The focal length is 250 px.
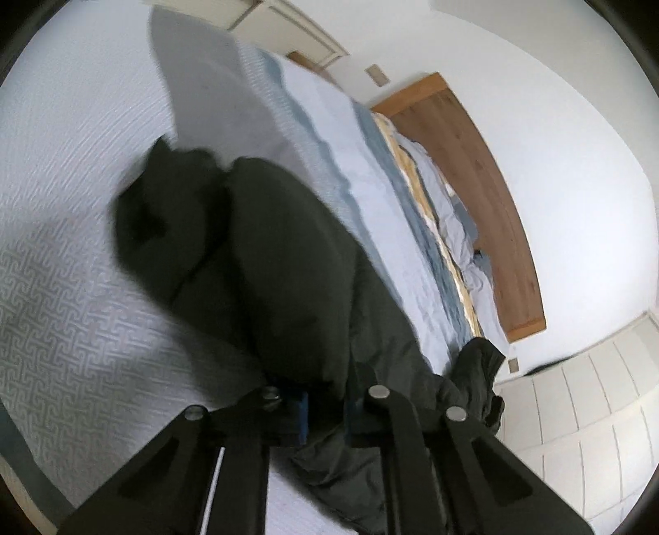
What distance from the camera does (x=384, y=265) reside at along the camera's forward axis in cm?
38.7

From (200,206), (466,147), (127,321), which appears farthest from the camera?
(466,147)

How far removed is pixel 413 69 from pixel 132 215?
5.554 ft

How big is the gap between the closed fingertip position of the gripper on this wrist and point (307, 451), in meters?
0.078

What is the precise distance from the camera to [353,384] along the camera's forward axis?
0.087 meters

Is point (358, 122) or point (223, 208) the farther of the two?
point (358, 122)

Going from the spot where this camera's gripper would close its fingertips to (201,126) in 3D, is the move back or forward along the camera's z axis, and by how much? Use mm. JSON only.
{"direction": "forward", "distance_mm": 35}

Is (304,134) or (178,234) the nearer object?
(178,234)

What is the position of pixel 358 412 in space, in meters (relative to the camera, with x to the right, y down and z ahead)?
(0.011, 0.045, 0.074)

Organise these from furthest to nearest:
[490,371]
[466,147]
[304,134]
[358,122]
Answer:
[466,147] > [358,122] > [490,371] > [304,134]

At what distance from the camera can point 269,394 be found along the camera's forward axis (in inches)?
3.11

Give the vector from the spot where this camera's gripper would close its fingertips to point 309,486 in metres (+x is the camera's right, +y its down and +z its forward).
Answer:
(-0.011, 0.113, 0.002)

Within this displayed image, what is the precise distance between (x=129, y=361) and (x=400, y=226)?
1.796 ft

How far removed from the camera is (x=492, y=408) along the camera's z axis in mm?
461

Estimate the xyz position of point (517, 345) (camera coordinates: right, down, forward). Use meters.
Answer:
(1.491, 0.537, 1.496)

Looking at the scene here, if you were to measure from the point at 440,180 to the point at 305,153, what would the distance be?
1091 millimetres

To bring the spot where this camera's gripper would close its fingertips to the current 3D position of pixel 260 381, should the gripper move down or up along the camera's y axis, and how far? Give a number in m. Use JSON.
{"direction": "down", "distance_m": 0.030}

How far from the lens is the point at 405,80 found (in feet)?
3.764

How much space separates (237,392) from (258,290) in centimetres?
7.2

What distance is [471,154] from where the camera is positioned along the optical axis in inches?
45.45

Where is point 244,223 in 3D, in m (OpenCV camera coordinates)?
(-0.035, -0.023, 0.103)

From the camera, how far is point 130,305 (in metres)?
0.096

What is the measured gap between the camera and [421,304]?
1.595 feet

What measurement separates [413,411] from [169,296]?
0.120m

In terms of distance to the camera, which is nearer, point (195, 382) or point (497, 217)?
point (195, 382)

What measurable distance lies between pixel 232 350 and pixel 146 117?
177 millimetres

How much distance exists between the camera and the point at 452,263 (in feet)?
3.591
